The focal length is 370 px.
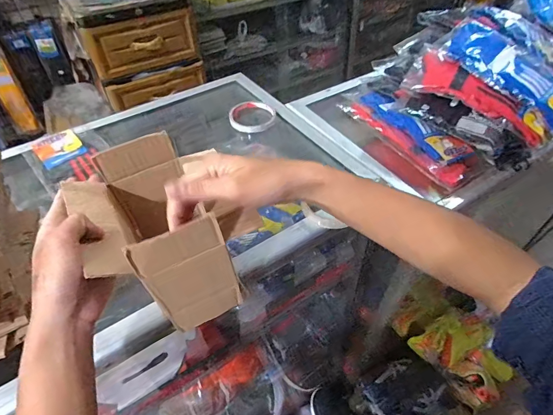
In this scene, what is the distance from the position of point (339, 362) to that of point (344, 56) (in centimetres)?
185.4

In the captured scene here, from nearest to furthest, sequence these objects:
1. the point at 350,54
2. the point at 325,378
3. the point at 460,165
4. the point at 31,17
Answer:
the point at 460,165 < the point at 325,378 < the point at 31,17 < the point at 350,54

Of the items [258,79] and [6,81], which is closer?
[6,81]

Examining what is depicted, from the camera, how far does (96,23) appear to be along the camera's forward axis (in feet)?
4.41

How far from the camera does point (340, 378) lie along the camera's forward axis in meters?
1.01

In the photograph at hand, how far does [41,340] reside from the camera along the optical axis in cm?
27.4

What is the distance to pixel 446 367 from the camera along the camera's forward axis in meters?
1.03

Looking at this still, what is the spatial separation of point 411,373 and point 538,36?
2.906 feet

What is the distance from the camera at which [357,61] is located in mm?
2294

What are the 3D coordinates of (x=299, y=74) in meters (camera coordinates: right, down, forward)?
(0.140, -0.776, 2.179)

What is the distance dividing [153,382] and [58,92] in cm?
154.3

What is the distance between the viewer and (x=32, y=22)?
1548mm

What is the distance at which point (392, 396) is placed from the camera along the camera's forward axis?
3.228 ft

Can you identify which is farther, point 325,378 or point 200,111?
point 325,378

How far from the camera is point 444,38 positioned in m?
0.62

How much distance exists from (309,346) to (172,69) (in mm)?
1211

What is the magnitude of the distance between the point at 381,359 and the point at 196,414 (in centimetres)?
53.0

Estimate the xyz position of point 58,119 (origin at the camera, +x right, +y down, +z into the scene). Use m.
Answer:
(-0.893, -0.360, 1.560)

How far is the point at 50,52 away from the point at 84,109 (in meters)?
0.32

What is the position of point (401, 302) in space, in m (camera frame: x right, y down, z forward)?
(0.389, 0.295, 1.114)

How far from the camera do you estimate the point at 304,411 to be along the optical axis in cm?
101.6

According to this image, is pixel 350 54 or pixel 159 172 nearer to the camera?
pixel 159 172

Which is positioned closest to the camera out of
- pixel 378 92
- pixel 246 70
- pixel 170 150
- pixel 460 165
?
pixel 170 150
